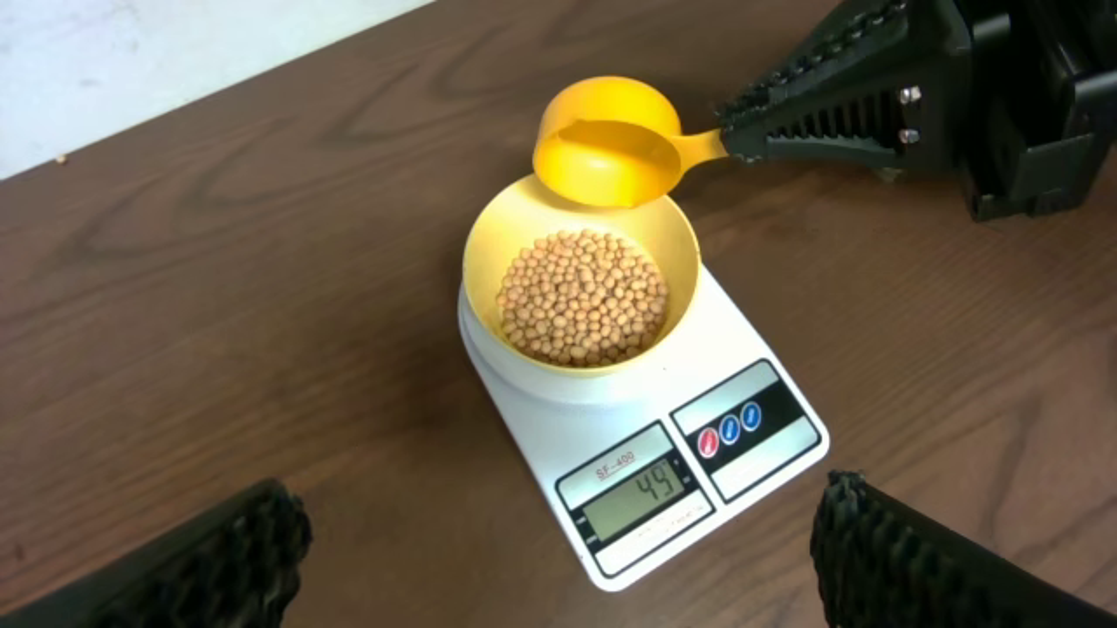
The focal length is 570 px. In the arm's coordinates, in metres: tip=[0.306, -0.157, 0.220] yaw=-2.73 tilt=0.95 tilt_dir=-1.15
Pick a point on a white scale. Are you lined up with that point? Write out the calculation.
White scale: at (768, 443)
Where the gripper would land if it went straight down: (566, 587)
Error right in the image ≈ 0.111 m
Error up in the image ≈ 0.072 m
Image right, in the arm's axes = (cos(yaw), sin(yaw)) = (cos(-2.73), sin(-2.73)) = (-0.916, -0.400)
Image up, in the arm's axes = (-sin(yaw), cos(yaw)) = (0.400, -0.916)
Move = error right × image right + error up × image up = 0.111 × (-0.916, -0.400) + 0.072 × (0.400, -0.916) = (-0.073, -0.110) m
Goal = tip + move = (0.306, -0.157) + (-0.073, -0.110) = (0.233, -0.267) m
Distance to move = √((-0.073)² + (-0.110)²) = 0.132 m
Lined up (within 0.02 m)? 0.132 ≥ 0.02, so no
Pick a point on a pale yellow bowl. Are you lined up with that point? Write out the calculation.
Pale yellow bowl: at (491, 246)
Where the gripper would land if it went straight down: (566, 587)
Error right in the image ≈ -0.041 m
Error up in the image ≈ 0.166 m
Image right, in the arm's axes = (cos(yaw), sin(yaw)) = (cos(-2.73), sin(-2.73)) = (-0.916, -0.400)
Image up, in the arm's axes = (-sin(yaw), cos(yaw)) = (0.400, -0.916)
Move = error right × image right + error up × image up = -0.041 × (-0.916, -0.400) + 0.166 × (0.400, -0.916) = (0.104, -0.136) m
Goal = tip + move = (0.306, -0.157) + (0.104, -0.136) = (0.410, -0.293) m
Distance to move = √(0.104² + (-0.136)²) = 0.171 m
Lined up (within 0.02 m)? 0.171 ≥ 0.02, so no
